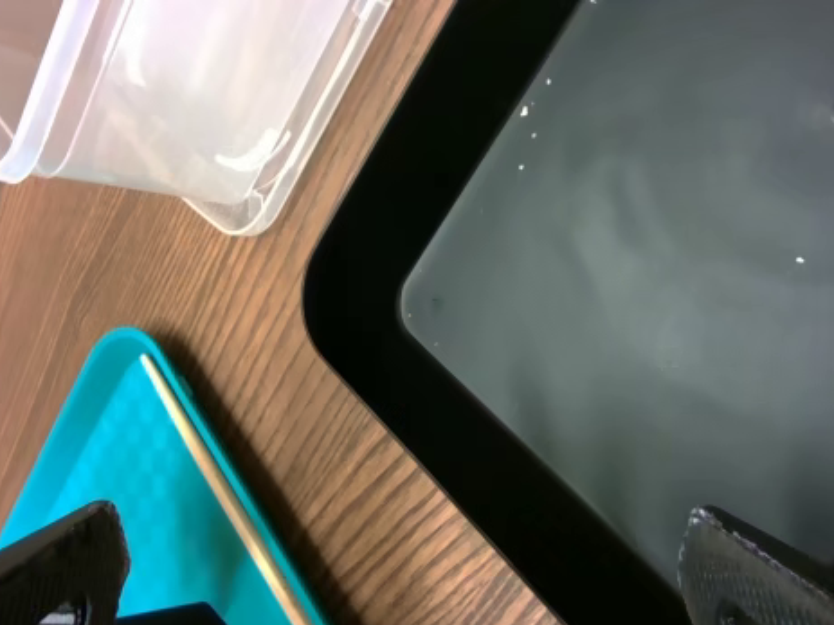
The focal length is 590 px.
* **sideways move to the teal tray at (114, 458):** 6 in to the left.
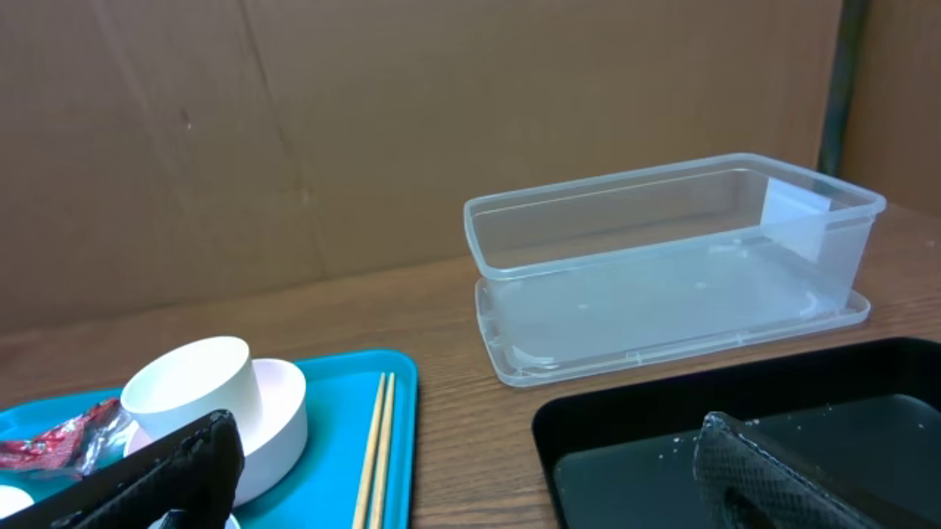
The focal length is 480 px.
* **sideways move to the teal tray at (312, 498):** 4 in to the left.
